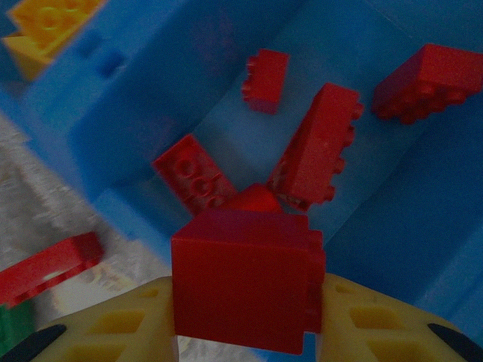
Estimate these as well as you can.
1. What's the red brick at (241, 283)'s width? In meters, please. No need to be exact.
0.04 meters
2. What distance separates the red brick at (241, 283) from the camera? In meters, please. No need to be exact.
0.08 meters
